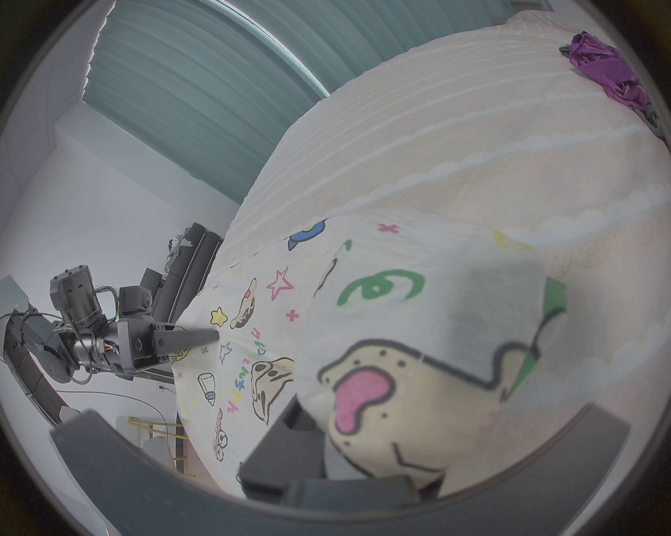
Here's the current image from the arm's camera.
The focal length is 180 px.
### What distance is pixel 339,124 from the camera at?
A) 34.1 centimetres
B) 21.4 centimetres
A

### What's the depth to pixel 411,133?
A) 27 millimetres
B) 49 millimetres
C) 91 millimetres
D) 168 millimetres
D

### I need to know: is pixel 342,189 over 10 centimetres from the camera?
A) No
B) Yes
B

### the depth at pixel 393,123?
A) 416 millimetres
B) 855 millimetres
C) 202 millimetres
C

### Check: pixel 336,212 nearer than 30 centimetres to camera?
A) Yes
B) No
A

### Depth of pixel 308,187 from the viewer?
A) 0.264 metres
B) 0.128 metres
A

